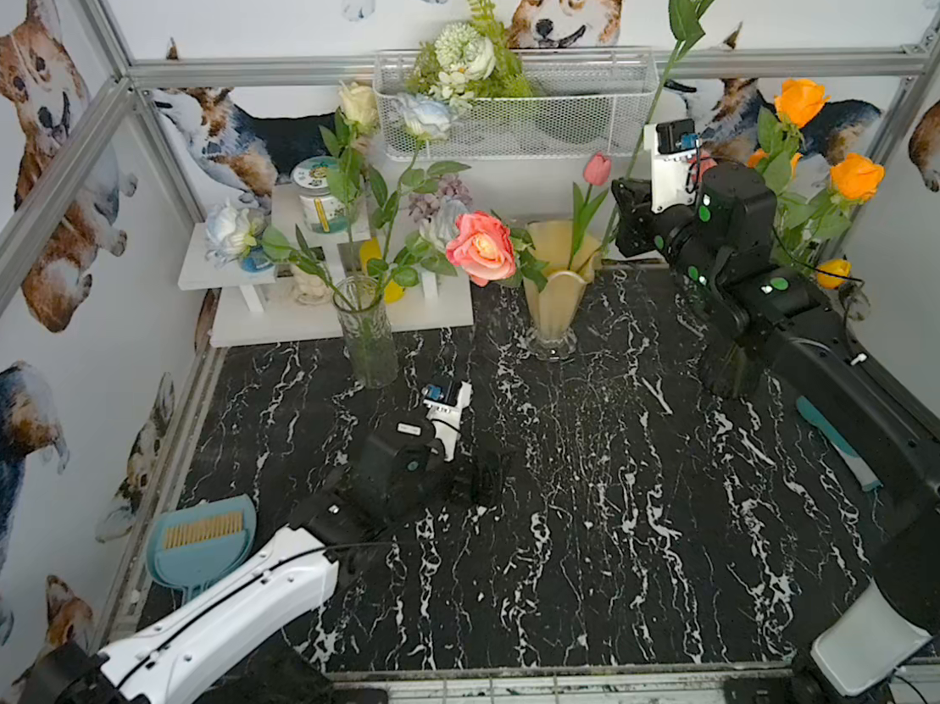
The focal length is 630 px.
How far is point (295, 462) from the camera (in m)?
0.98
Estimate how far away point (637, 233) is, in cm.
69.2
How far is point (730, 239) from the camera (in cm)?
58.4
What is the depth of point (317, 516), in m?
0.59
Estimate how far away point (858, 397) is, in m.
0.51
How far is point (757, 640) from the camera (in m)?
0.81
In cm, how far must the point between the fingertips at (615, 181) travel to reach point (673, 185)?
10.9
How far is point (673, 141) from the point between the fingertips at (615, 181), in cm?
13.7
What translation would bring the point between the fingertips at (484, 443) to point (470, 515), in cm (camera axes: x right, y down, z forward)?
-2.2, 12.6, 10.9
